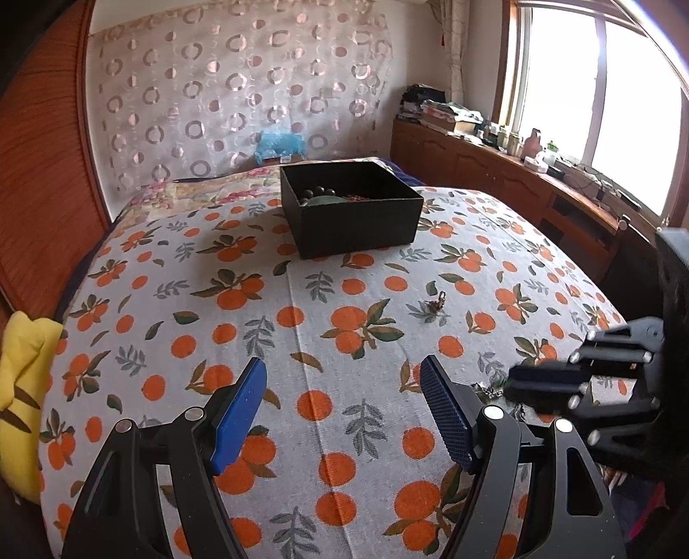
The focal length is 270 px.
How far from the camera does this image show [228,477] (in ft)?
0.363

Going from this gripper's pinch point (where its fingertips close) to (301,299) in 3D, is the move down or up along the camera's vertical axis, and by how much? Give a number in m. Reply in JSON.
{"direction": "up", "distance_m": 0.029}

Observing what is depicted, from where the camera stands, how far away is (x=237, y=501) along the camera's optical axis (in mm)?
101

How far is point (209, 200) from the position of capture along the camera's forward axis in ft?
3.337

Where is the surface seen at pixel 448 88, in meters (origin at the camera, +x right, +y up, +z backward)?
(0.840, 1.648, -1.544)

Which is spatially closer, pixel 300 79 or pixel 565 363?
pixel 565 363

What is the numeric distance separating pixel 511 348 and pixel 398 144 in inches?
88.95

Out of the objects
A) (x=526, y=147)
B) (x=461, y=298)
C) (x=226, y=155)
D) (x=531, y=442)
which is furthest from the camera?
(x=226, y=155)

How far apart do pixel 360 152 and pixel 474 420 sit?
229.4 centimetres

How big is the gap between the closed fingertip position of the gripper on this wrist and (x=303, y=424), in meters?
0.050

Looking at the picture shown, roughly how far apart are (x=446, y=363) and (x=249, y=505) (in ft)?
0.525

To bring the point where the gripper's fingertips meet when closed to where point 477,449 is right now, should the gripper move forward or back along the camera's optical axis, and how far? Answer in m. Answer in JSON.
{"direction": "back", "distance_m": 0.069}

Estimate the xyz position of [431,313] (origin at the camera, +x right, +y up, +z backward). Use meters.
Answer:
(0.073, -0.018, -0.213)

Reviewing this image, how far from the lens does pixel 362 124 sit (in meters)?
1.846

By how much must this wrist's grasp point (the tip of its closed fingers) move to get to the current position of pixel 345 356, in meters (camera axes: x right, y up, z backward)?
(0.001, -0.009, -0.048)

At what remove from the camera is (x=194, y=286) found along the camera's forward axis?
216 millimetres

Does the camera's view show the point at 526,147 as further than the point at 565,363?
Yes

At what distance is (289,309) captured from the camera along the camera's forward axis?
206 millimetres

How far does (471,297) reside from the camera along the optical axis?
230mm

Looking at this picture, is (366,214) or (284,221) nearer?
(366,214)

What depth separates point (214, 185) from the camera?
113.0 centimetres

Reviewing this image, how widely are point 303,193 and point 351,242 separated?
0.099m

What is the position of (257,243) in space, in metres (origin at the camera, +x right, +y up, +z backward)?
(-0.092, 0.052, -0.268)

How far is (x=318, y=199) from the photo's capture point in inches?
11.10

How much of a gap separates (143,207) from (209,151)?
0.972 metres

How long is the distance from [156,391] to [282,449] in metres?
0.098

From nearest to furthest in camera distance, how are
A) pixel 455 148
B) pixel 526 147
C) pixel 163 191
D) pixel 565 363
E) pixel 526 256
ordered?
pixel 565 363 < pixel 526 256 < pixel 163 191 < pixel 526 147 < pixel 455 148
